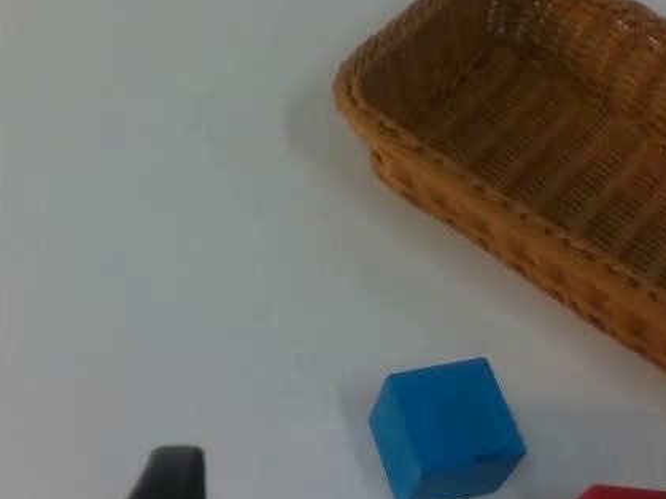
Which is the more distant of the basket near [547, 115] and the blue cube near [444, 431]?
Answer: The basket
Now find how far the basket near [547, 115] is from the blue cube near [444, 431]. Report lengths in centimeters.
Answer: 26 centimeters
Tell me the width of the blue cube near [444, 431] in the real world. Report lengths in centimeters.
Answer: 6 centimeters
